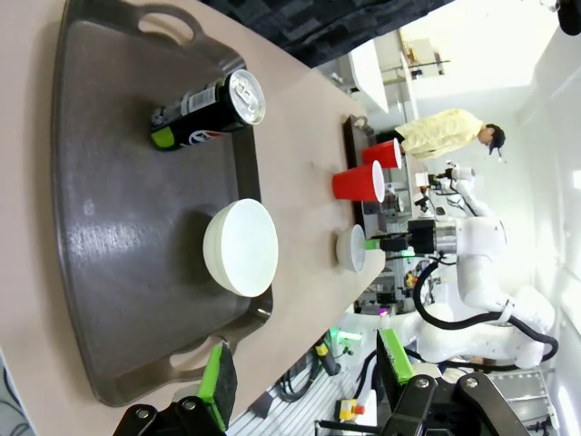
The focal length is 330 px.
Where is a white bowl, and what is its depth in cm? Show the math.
Pixel: (241, 241)
Endpoints: (241, 200), (241, 295)
Size in the image = 295 - 200 = 95 px
True size ≈ 10.6 cm
Depth = focal length × true size / size in the image = 330 × 10.6 / 95 = 36.8 cm
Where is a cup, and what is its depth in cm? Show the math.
Pixel: (361, 183)
Endpoints: (358, 167), (358, 200)
Size in the image = 200 - 167 = 33 px
True size ≈ 7.3 cm
Depth = focal length × true size / size in the image = 330 × 7.3 / 33 = 73.0 cm
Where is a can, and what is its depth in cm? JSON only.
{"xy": [229, 106], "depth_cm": 26.7}
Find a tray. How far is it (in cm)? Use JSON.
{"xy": [136, 206], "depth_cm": 31.1}
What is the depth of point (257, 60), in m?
0.53
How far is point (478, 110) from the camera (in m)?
3.44
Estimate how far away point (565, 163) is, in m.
2.72
